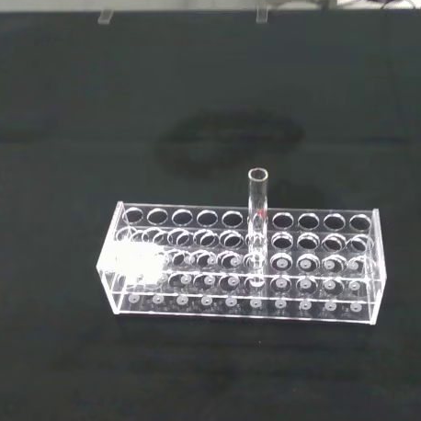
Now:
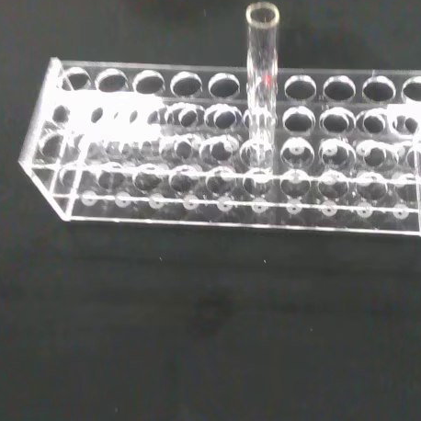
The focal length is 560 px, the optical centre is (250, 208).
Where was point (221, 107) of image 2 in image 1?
[230, 232]
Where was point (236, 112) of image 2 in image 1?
[240, 236]
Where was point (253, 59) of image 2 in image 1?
[252, 201]
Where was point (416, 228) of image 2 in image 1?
[367, 318]
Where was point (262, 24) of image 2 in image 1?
[258, 180]
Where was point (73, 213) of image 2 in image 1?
[122, 308]
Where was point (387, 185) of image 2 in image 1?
[343, 282]
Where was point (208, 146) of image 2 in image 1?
[220, 259]
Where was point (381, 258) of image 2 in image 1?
[343, 340]
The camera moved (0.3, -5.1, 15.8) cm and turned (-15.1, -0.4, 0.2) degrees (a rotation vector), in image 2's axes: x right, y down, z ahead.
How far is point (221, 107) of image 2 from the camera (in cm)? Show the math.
Same point in image 1: (230, 232)
Lens distortion: small
With the camera's turn undone = (230, 232) rotated by (15.1, 0.4, -0.2) degrees = (233, 82)
Parallax in y = 82 - 107 = -25 px
Pixels from centre = 82 - 208 = -126 px
Depth = (focal length * move down - pixels from centre * move ahead) / parallax = (560 * (-5.1) - (-126) * 15.8) / (-25) = (-2856 - (-1990.8)) / (-25) = -865.2 / (-25) = 34.6 cm
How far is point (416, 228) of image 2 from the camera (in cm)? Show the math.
Same point in image 1: (367, 318)
Lens distortion: small
With the camera's turn undone = (367, 318) rotated by (15.1, 0.4, -0.2) degrees = (369, 169)
Parallax in y = 169 - 228 = -59 px
Pixels from centre = 169 - 208 = -39 px
Depth = (focal length * move down - pixels from centre * move ahead) / parallax = (560 * (-5.1) - (-39) * 15.8) / (-59) = (-2856 - (-616.2)) / (-59) = -2239.8 / (-59) = 38.0 cm
